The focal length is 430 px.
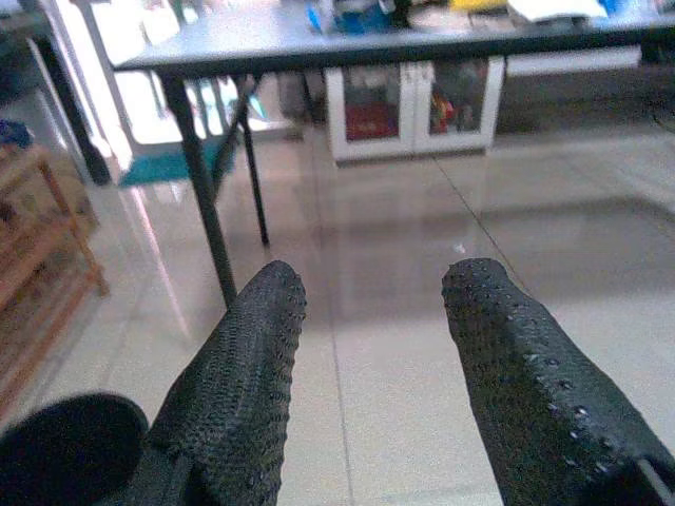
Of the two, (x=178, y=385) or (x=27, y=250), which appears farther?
(x=27, y=250)

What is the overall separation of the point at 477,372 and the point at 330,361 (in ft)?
3.030

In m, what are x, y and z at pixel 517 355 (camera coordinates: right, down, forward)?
(0.027, 0.016, 0.065)

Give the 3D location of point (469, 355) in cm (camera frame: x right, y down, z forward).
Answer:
(2.6, 2.1, 8.4)

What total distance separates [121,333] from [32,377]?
20.5cm

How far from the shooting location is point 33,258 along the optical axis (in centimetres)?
93.7

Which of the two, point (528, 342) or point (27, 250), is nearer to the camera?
point (528, 342)

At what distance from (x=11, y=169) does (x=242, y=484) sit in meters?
1.105

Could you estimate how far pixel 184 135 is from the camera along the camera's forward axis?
702 mm

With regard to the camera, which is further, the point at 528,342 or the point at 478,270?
the point at 478,270

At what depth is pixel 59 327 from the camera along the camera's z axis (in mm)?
1032

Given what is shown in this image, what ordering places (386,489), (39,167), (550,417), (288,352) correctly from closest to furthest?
(550,417) → (288,352) → (386,489) → (39,167)

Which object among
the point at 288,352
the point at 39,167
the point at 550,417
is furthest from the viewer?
the point at 39,167

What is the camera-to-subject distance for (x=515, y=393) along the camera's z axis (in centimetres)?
6.5

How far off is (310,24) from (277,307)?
2.307ft

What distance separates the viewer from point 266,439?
0.064 metres

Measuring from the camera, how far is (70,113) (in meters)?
1.603

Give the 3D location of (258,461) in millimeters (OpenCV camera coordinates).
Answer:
(-12, 31, 62)

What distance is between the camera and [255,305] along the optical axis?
0.077 m

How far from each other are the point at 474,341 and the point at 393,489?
30.63 inches

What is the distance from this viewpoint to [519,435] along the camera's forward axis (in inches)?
2.52

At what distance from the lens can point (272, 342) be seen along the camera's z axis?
0.072 meters

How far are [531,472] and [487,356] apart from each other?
1.9 cm
